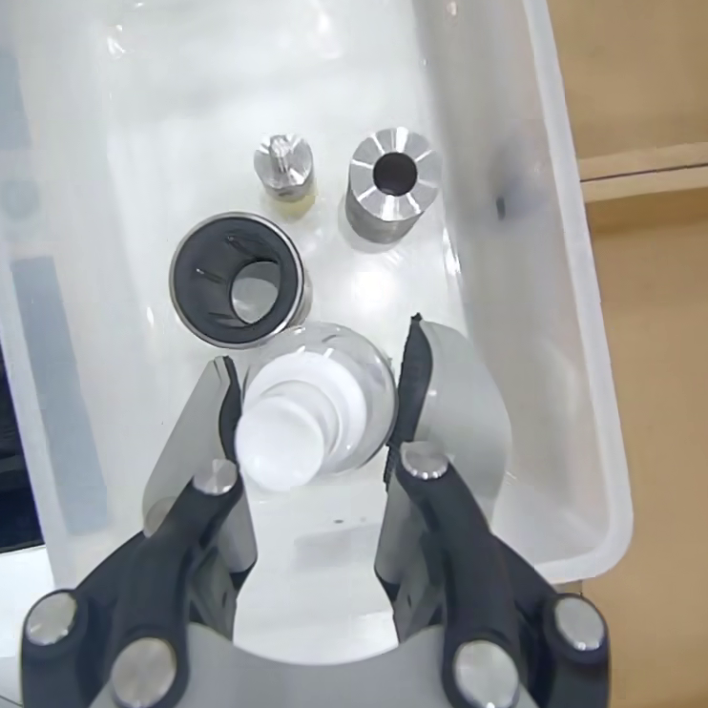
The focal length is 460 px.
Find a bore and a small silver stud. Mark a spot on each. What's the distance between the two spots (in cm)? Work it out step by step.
Bore: pixel (391, 187), depth ≈ 18.7 cm
Small silver stud: pixel (281, 167), depth ≈ 18.7 cm
Difference across the image ≈ 4.6 cm
Depth difference = 18.7 - 18.7 = 0.0 cm
Straight-line distance = √(difference across the image² + depth difference²) = √(4.6² + 0.0²) = 4.6 cm
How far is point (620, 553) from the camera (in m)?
0.147
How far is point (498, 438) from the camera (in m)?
0.098
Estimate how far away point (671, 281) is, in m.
0.233
